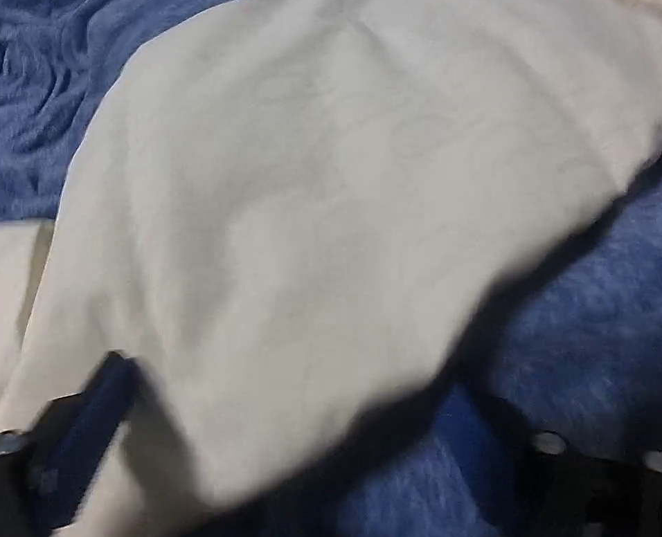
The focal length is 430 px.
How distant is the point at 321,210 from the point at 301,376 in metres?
0.042

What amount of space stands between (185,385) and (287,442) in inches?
1.12

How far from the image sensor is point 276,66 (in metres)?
0.130

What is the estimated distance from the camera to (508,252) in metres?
0.092

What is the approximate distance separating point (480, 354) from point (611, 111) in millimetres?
83

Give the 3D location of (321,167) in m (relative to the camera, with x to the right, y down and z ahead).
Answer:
(-0.002, -0.027, 0.113)

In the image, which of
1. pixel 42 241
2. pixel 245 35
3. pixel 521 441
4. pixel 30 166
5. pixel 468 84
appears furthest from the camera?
pixel 30 166

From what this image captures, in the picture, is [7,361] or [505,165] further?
[7,361]

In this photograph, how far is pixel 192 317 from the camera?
100 mm

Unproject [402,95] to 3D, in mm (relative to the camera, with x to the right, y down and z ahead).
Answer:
(22, -51, 119)

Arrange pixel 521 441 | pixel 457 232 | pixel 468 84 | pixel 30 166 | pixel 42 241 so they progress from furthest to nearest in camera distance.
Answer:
pixel 30 166 > pixel 42 241 > pixel 468 84 > pixel 457 232 > pixel 521 441

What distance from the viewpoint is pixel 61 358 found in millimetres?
107

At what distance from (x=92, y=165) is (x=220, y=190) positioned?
6.8cm

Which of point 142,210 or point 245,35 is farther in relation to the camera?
point 245,35

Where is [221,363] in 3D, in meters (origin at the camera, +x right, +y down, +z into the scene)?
(-0.025, 0.022, 0.095)

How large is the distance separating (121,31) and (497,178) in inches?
14.35

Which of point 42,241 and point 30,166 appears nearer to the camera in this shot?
point 42,241

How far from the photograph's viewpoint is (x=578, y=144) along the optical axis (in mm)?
99

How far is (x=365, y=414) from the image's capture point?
8.9cm

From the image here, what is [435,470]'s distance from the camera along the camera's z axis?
110 millimetres

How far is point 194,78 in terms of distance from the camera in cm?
13.3

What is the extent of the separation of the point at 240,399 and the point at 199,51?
0.124 metres

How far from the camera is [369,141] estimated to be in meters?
0.114
